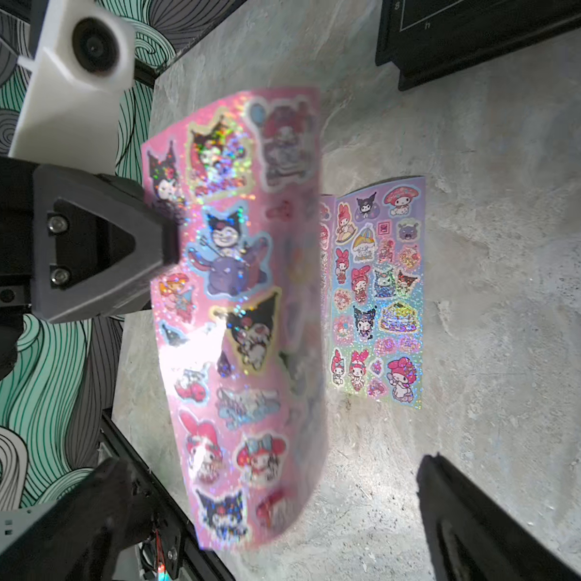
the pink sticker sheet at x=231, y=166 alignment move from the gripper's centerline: Left by 1.2 centimeters, then up by 7.4 centimeters.
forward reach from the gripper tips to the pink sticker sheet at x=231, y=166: 4.4 centimeters.
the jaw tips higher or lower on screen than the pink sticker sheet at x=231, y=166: Lower.
